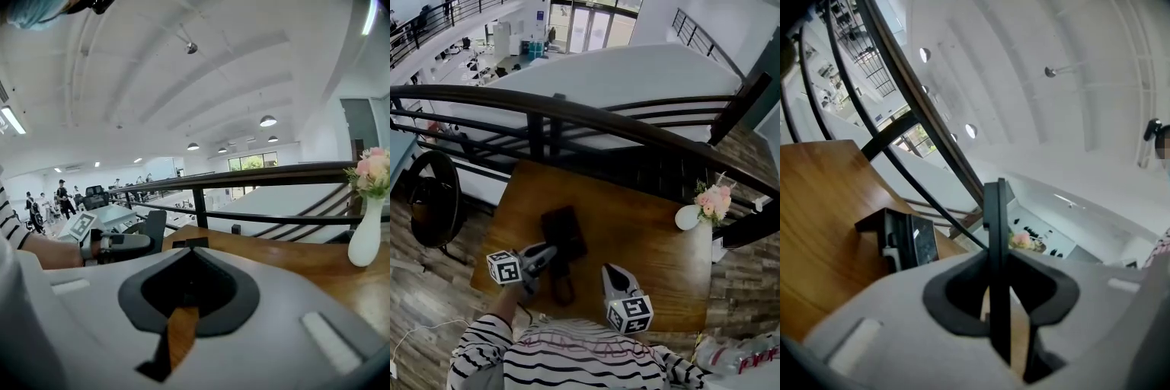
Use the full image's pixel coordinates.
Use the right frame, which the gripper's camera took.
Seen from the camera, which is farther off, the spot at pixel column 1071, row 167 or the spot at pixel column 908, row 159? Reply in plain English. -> Given the spot at pixel column 1071, row 167 and the spot at pixel column 908, row 159, the farther one from the lens is the spot at pixel column 1071, row 167.
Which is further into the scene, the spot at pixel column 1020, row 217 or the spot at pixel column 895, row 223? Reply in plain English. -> Between the spot at pixel column 1020, row 217 and the spot at pixel column 895, row 223, the more distant from the lens is the spot at pixel column 1020, row 217.
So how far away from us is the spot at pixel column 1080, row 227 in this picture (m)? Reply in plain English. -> The spot at pixel column 1080, row 227 lies at roughly 2.8 metres from the camera.
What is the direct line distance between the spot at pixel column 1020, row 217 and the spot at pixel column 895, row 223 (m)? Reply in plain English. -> Taking depth into account, the spot at pixel column 1020, row 217 and the spot at pixel column 895, row 223 are 4.8 metres apart.
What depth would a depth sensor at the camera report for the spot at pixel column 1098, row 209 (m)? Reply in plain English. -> Looking through the camera, the spot at pixel column 1098, row 209 is about 1.2 metres away.
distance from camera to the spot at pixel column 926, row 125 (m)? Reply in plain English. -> The spot at pixel column 926, row 125 is at a depth of 0.4 metres.
